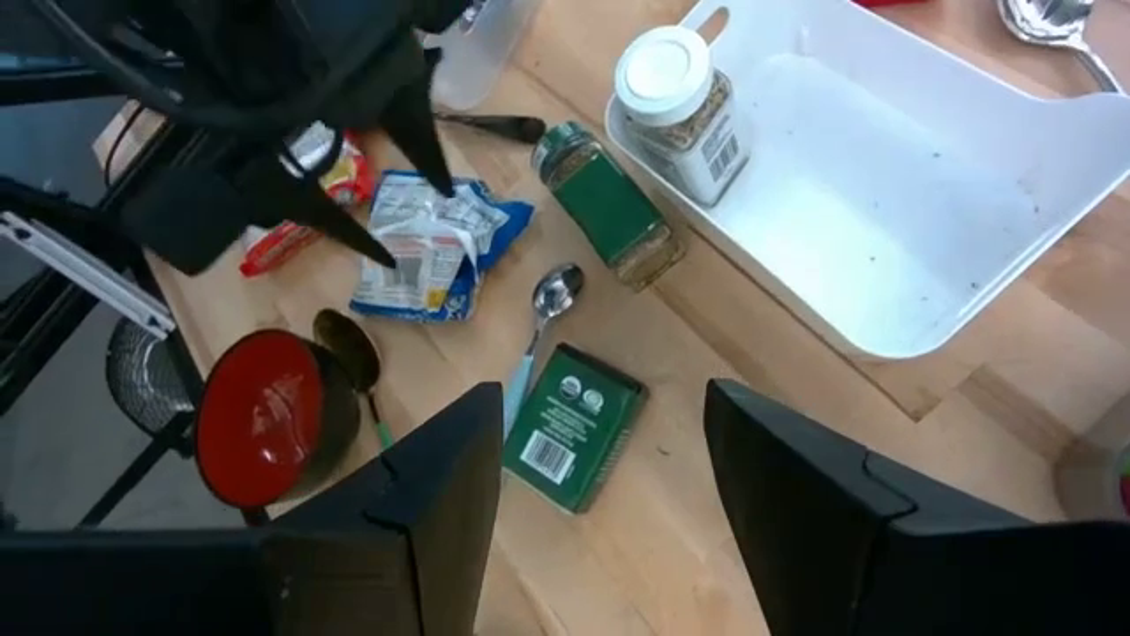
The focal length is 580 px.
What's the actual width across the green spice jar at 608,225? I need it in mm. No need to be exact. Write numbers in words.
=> Thirty-nine millimetres.
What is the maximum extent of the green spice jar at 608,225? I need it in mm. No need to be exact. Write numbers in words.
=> One hundred eleven millimetres.
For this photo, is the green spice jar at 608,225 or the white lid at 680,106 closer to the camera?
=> The white lid.
